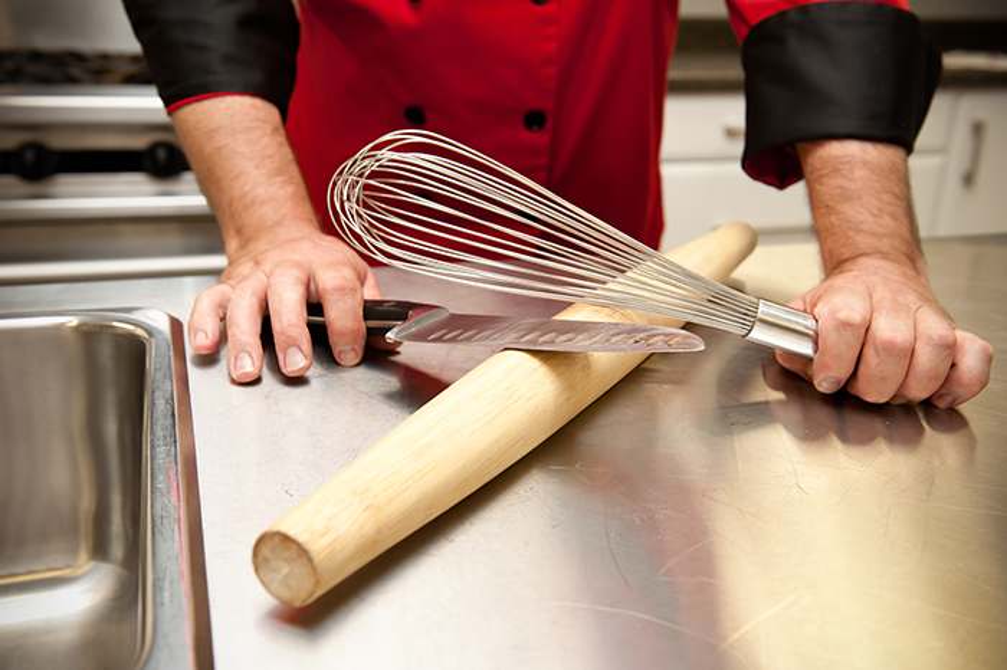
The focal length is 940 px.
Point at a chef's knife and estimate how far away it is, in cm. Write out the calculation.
Pixel: (512, 329)
Edges: (308, 315), (702, 344)
Apparent size = sqrt((702 - 308)^2 + (344 - 315)^2) = 395 px
Real size: about 25.9 cm
Depth = focal length * real size / apparent size = 940 * 25.9 / 395 = 61.6 cm
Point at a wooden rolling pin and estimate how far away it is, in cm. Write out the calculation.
Pixel: (455, 443)
Edges: (265, 581), (753, 232)
Apparent size = sqrt((753 - 265)^2 + (581 - 232)^2) = 600 px
Real size: about 32.9 cm
Depth = focal length * real size / apparent size = 940 * 32.9 / 600 = 51.5 cm
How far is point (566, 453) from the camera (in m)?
0.59
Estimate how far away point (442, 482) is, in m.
0.51
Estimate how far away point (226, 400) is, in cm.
63.9
